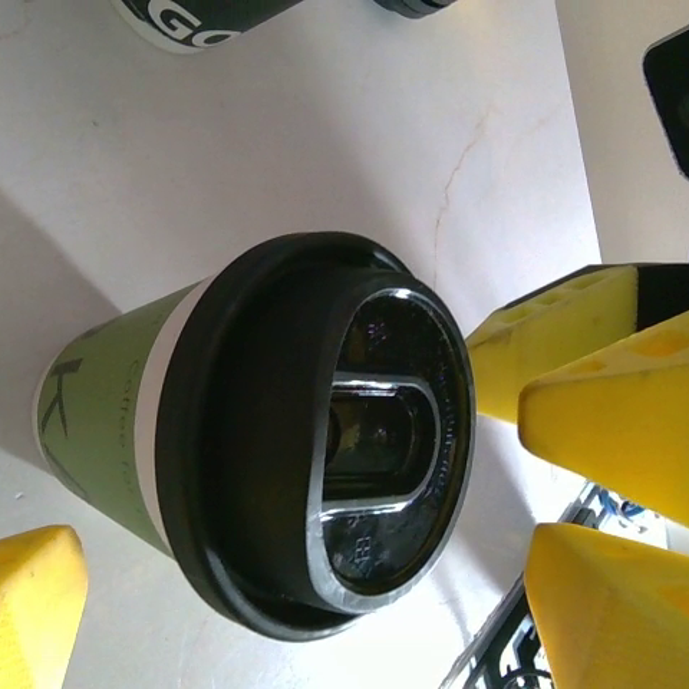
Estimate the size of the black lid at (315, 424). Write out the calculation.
Physical size ≈ 8.5 cm
Endpoints: (315, 234), (315, 636)
Apparent size = 636 − 234 = 402 px
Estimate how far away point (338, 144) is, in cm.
30.4
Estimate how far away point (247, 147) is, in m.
0.26
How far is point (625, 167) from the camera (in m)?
0.58
